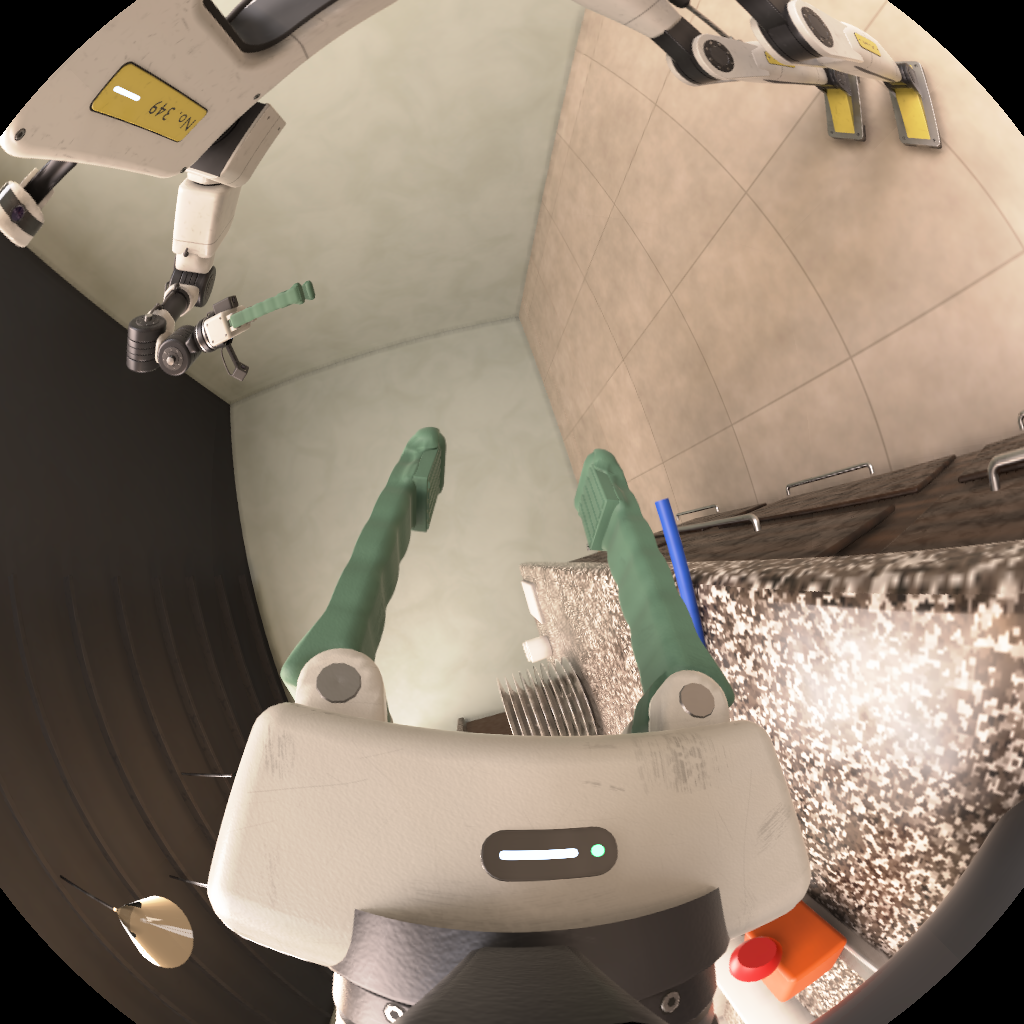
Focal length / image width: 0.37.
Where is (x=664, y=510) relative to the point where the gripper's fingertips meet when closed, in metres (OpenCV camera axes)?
(0.118, 0.018, 0.105)

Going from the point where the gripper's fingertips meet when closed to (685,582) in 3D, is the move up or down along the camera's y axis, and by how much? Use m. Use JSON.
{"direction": "down", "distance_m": 0.074}

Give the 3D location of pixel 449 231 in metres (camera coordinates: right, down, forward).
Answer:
(-0.437, -1.959, 2.151)

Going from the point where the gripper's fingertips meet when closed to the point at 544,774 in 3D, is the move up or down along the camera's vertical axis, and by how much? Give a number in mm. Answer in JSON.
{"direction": "down", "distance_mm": 58}

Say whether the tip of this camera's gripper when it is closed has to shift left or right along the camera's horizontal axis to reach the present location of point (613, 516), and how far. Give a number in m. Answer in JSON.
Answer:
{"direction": "right", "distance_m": 0.039}

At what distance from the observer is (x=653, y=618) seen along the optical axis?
100mm

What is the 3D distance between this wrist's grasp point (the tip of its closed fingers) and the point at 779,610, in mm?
174

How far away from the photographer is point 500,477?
329.0 cm

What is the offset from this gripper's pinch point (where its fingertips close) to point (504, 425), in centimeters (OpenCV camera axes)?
(-6.7, -75.2, 317.8)

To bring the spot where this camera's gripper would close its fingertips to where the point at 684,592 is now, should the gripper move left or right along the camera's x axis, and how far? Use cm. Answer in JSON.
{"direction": "right", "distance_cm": 13.5}

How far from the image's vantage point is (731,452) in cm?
130.4

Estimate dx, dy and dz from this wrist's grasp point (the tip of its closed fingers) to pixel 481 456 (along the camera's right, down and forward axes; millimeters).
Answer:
(-266, -464, 3122)

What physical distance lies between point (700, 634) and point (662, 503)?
111 millimetres

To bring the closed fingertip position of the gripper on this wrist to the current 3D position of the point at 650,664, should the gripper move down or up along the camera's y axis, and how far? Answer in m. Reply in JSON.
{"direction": "down", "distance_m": 0.061}

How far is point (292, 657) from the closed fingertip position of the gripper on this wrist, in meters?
0.127

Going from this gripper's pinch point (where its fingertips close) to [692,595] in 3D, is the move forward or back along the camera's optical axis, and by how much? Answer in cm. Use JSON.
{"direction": "forward", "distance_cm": 9.8}

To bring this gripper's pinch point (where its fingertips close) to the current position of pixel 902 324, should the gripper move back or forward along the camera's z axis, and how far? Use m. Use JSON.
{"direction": "forward", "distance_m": 0.294}

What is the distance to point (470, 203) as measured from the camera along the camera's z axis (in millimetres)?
1937
